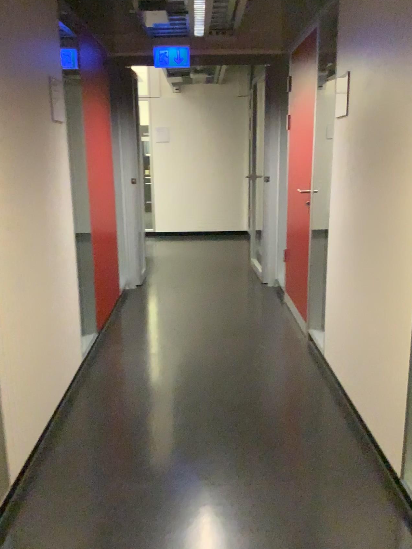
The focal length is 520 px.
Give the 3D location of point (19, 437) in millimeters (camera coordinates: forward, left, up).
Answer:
(2099, 755, -660)

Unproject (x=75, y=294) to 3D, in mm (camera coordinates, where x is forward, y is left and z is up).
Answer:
(3145, 795, -118)

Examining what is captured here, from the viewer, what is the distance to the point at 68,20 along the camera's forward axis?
298 centimetres

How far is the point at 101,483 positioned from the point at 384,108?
6.22ft

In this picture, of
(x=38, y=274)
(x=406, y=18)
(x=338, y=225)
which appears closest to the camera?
(x=406, y=18)

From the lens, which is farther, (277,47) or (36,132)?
(277,47)

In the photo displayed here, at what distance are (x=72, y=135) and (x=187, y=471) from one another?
82.4 inches

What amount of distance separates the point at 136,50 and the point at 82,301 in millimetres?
2579

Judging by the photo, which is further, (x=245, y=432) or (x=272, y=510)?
(x=245, y=432)

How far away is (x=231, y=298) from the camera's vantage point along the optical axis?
484cm

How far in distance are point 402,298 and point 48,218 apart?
5.56ft

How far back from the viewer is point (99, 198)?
3821 mm

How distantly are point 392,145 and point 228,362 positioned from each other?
1.85 meters

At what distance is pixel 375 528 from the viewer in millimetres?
1880

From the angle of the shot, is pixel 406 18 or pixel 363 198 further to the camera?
pixel 363 198

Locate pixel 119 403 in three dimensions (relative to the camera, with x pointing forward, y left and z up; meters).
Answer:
(2.82, 0.47, -0.70)

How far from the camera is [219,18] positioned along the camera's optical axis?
385 centimetres

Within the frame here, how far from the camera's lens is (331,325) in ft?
9.36

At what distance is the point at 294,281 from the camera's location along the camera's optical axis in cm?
385

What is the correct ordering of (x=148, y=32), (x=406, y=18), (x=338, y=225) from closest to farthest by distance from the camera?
(x=406, y=18) < (x=338, y=225) < (x=148, y=32)

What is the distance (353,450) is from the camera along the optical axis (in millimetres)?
2380

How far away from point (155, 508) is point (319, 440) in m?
0.87

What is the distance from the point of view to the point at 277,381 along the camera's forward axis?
3.06 metres
